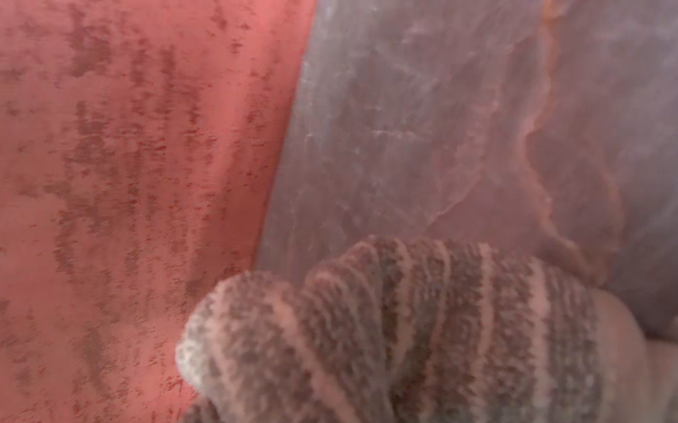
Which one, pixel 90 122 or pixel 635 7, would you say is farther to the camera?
pixel 90 122

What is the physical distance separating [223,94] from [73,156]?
0.326 feet

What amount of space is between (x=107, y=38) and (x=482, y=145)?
0.200 m

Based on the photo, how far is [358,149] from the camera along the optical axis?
186 mm

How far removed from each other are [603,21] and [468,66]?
0.040 m

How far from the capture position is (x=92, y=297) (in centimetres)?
31.6

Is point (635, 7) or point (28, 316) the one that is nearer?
point (635, 7)

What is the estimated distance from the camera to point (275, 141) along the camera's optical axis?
0.299 metres

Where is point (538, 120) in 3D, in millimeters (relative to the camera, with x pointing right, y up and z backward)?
(57, 25, -112)

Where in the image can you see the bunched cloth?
(407,349)

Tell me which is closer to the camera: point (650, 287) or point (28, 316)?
point (650, 287)

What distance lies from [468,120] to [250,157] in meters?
0.201

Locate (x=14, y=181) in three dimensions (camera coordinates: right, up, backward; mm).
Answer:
(-198, 17, -228)

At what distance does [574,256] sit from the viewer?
0.354 ft

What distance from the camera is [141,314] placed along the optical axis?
358 mm

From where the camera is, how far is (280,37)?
9.68 inches

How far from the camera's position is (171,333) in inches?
15.57

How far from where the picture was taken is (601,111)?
0.323 feet
